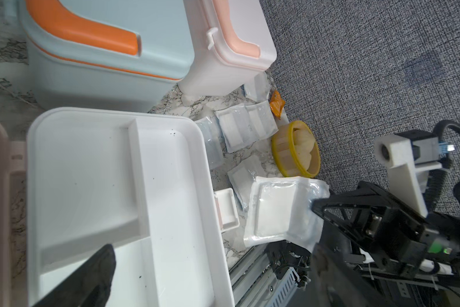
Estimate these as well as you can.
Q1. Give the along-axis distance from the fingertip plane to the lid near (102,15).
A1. 131 millimetres

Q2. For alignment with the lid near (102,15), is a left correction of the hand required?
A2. Yes

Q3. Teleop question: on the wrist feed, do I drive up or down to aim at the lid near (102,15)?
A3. Up

